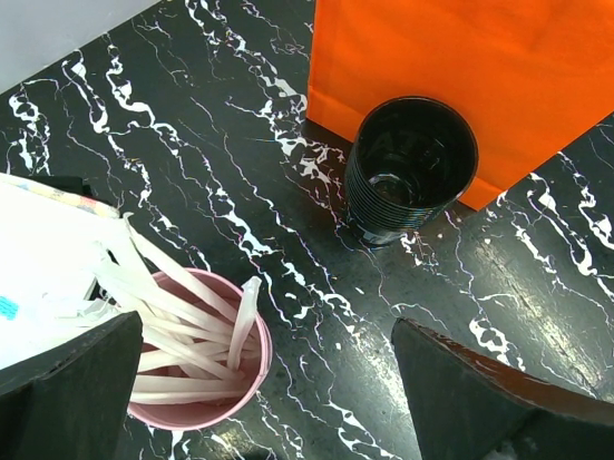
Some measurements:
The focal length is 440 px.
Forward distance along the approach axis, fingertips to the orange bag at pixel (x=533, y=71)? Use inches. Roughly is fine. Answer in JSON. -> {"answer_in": 7}
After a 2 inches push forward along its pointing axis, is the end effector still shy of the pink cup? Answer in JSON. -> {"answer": false}
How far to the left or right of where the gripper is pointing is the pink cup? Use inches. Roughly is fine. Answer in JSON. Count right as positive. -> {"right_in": -2}
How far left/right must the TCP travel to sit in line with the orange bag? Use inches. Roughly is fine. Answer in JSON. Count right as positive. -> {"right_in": 6}
